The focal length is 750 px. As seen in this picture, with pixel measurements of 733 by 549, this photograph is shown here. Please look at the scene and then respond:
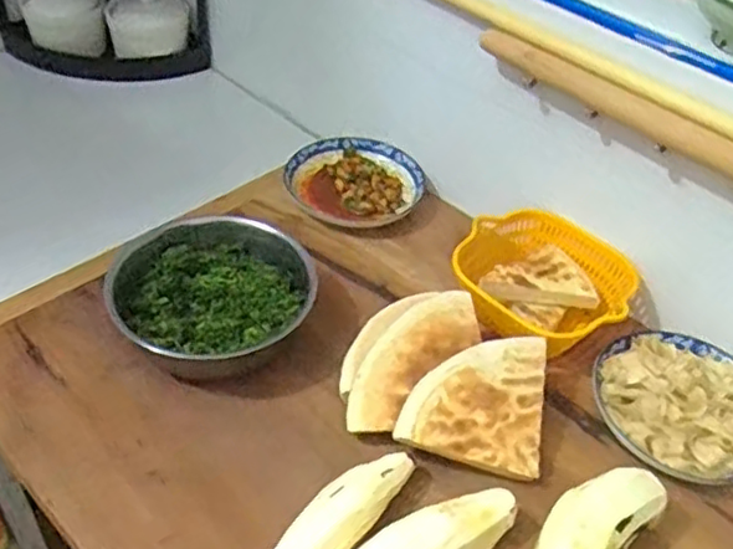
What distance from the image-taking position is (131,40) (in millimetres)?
1135

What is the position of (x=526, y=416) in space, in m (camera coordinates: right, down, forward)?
(0.145, 0.129, 0.679)

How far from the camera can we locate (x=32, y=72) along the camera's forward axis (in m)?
1.114

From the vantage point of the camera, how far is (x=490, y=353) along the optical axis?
0.696 metres

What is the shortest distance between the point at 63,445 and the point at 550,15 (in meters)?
0.598

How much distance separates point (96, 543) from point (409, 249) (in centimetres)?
47.5

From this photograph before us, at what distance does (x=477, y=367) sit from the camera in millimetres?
688

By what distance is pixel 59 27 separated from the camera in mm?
1066

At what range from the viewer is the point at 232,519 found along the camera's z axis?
2.052 ft

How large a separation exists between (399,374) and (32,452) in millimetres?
328

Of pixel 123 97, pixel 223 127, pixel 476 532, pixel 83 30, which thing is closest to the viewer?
pixel 476 532

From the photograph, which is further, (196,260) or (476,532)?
(196,260)

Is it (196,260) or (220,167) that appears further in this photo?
(220,167)

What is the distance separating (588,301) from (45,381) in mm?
553

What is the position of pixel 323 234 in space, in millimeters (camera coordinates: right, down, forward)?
(-53, -50, 920)

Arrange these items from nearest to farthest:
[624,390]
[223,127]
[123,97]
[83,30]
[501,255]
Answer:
[624,390] < [501,255] < [83,30] < [123,97] < [223,127]

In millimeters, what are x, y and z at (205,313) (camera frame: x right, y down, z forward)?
(-163, 40, 760)

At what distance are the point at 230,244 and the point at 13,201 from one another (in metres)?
0.644

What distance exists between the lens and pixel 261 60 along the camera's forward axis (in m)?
1.240

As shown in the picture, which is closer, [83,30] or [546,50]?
[546,50]

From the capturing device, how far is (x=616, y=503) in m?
0.604

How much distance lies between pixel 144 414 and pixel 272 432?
118 millimetres

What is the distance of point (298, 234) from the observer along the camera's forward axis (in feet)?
3.057
